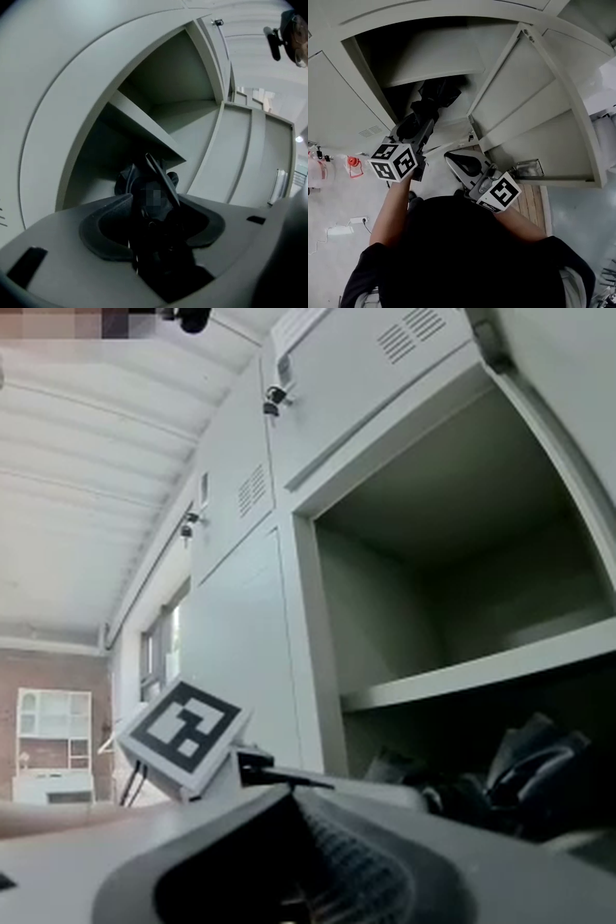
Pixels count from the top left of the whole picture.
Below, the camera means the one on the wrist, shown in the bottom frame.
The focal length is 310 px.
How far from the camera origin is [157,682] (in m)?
3.476

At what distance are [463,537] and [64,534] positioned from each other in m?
3.166

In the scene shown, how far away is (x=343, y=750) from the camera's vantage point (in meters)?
0.287

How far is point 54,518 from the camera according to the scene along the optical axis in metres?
2.195

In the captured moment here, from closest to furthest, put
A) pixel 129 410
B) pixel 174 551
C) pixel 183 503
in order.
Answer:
pixel 129 410 → pixel 183 503 → pixel 174 551

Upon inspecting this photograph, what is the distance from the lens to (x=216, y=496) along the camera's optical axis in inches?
22.64

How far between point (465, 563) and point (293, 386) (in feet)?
1.496

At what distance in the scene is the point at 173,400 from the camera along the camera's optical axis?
159.5 cm

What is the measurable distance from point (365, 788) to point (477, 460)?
0.358 m

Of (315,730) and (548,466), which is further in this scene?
(548,466)

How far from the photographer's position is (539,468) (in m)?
0.338

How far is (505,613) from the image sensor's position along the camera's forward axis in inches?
20.99

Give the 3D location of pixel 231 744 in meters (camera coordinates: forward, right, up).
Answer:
(0.167, -0.044, -0.073)

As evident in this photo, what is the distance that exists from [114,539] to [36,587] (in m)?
1.411

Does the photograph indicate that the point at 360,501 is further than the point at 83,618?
No

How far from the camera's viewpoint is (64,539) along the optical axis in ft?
8.041

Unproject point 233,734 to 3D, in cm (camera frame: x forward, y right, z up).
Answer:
(17.1, -4.4, -6.8)

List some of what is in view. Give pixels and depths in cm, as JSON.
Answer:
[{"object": "umbrella", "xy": [523, 769], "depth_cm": 16.4}, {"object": "shelf", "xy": [482, 670], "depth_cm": 23.1}]
